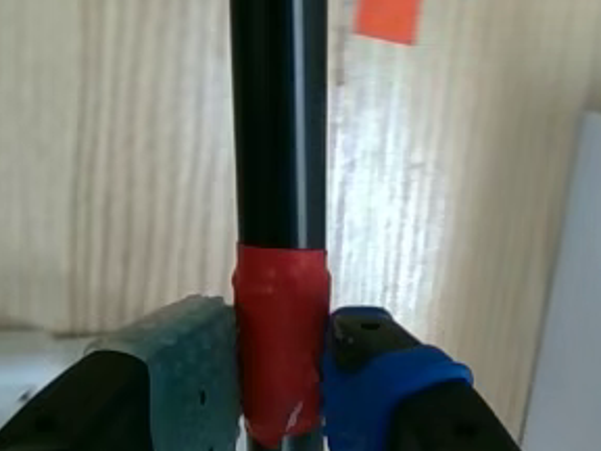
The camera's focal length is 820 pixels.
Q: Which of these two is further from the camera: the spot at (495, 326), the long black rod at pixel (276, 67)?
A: spot at (495, 326)
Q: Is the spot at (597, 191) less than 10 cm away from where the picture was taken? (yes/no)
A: No
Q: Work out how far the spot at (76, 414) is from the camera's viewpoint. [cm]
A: 8.5
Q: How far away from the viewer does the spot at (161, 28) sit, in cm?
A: 21.9
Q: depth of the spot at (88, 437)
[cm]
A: 8.2
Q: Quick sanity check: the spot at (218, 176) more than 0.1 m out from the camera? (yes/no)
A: Yes
